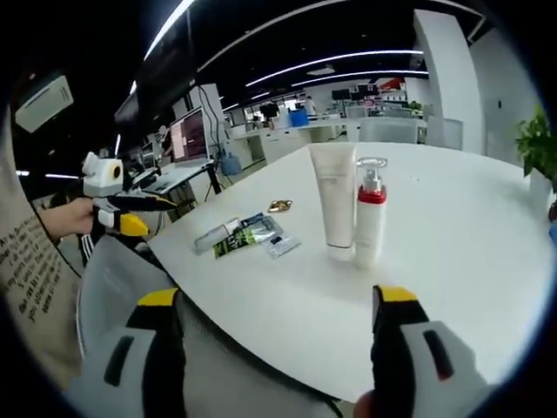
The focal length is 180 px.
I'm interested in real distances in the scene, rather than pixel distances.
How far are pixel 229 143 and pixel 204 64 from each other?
1.987 metres

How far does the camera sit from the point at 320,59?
3539 mm

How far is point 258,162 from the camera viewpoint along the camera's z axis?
13.442 ft

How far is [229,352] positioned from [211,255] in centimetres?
22.8

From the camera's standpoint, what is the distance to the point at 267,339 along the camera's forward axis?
19.4 cm

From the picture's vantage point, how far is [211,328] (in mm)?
221

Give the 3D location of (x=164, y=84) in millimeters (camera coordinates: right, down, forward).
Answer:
(-453, -498, 506)

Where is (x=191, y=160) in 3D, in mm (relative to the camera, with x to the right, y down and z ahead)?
(-394, -221, 758)

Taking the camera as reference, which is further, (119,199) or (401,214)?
(401,214)

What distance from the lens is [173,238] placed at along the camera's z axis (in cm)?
48.9

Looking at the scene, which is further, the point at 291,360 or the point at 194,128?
the point at 194,128

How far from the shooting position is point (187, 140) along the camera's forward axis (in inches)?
28.65

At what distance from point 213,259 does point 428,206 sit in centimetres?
51.6

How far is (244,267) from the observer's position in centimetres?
32.6

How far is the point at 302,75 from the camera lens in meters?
4.678

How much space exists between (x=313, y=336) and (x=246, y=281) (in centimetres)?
15.1

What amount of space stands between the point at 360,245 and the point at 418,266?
115 millimetres

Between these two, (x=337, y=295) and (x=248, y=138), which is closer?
(x=337, y=295)

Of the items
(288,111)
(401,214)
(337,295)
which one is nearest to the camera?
(337,295)

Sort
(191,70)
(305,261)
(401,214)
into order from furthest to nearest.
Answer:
1. (191,70)
2. (401,214)
3. (305,261)

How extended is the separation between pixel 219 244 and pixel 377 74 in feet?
20.587

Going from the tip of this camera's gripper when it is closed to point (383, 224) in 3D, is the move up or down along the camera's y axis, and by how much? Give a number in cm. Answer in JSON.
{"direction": "up", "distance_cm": 3.5}

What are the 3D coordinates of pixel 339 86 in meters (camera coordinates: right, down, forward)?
(1.985, -3.836, 4.580)

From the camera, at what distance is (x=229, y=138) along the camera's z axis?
369.8cm

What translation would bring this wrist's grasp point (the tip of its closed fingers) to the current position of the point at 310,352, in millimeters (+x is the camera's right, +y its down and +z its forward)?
(29, 115, 38)

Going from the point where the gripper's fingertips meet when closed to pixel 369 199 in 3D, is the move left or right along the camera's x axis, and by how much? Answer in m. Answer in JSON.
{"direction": "right", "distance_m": 0.101}

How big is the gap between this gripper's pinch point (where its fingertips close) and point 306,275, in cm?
16.5
